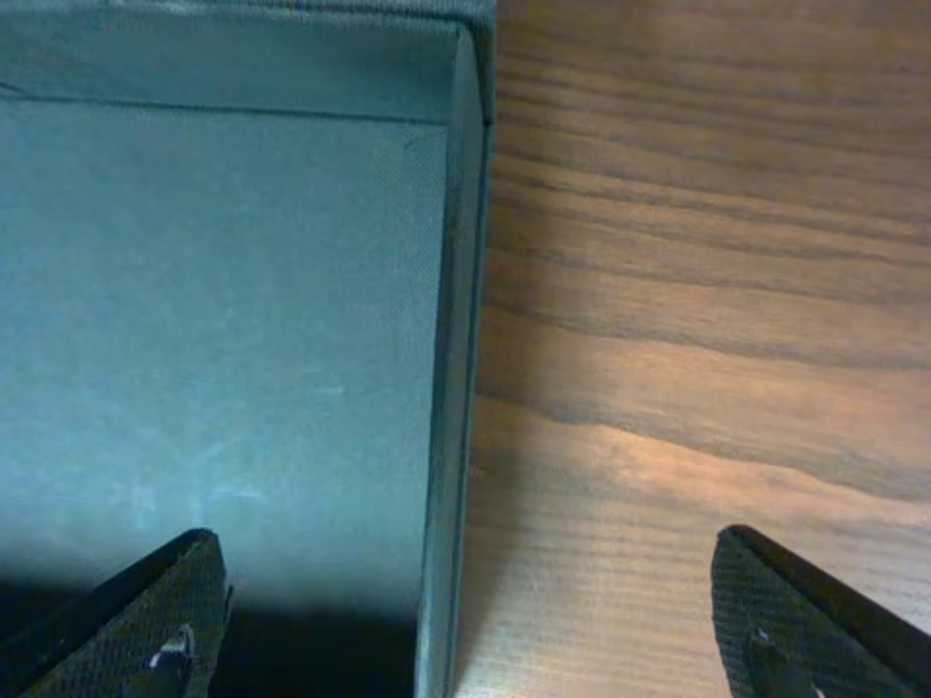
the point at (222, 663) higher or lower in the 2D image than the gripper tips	Lower
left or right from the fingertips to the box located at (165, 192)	Left
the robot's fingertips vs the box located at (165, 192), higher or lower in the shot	Lower
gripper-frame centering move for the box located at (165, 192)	Left 8.0 cm / up 3.8 cm
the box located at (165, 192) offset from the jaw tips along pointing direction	9.9 cm
